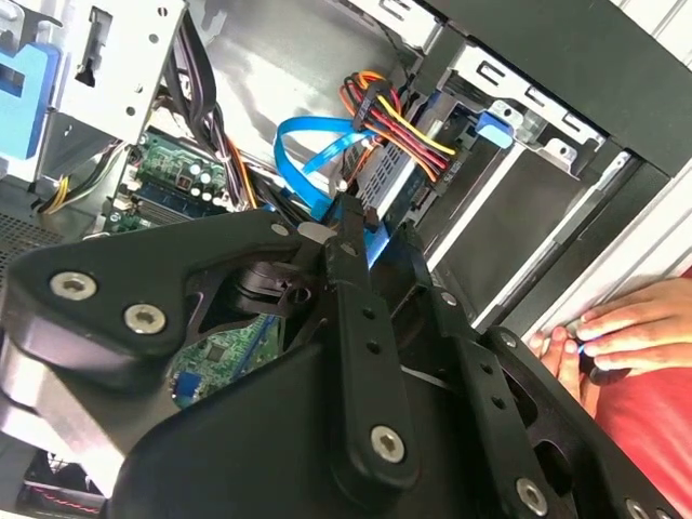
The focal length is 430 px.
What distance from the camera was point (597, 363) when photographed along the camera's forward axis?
17.48 inches

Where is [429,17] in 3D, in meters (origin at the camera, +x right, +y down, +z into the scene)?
(0.032, -0.090, 0.160)

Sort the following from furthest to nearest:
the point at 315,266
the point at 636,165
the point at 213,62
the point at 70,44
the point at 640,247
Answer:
the point at 640,247 > the point at 213,62 > the point at 636,165 > the point at 70,44 > the point at 315,266

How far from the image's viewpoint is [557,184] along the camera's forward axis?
243mm

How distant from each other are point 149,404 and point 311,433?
26 mm

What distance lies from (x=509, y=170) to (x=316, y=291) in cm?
23.5

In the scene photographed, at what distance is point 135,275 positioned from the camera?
76mm

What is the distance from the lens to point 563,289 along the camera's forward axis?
226 mm

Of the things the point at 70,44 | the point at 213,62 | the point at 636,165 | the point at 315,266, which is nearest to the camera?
the point at 315,266

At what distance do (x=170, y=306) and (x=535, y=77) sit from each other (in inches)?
6.47

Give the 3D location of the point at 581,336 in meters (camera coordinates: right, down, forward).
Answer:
(0.255, 0.087, 0.459)

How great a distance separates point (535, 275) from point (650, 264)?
32.0 cm

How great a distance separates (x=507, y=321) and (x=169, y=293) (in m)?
0.201

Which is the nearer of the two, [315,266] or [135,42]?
[315,266]

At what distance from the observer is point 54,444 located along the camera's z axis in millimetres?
76

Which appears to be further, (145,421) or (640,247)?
(640,247)

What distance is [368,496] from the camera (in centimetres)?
6.0

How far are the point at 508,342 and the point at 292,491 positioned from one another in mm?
83

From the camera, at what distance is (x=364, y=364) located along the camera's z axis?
0.078m

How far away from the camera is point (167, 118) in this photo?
32.1 cm

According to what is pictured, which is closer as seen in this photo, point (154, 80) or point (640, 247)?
point (154, 80)

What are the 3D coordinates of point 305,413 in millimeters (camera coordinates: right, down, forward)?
(-7, 27, 72)

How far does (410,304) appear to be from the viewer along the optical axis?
0.456 feet
